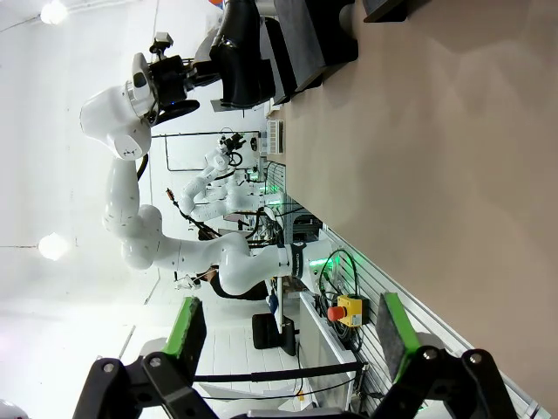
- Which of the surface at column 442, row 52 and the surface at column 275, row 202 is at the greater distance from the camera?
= surface at column 275, row 202
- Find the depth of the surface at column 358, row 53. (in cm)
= 47.9
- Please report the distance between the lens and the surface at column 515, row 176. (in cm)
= 20.0
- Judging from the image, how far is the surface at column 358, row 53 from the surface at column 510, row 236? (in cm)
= 40.3
